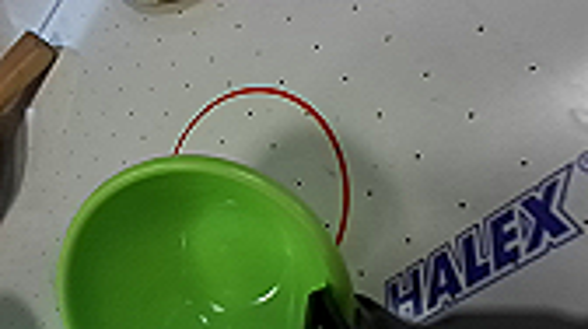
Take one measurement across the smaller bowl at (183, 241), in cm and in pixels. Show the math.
Actual span ≈ 10.3 cm
Opposite edges: (64, 241), (330, 241)
Span in the image = 330 - 64 = 266 px
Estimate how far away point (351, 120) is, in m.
0.152
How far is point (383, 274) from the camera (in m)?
0.137
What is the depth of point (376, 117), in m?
0.146
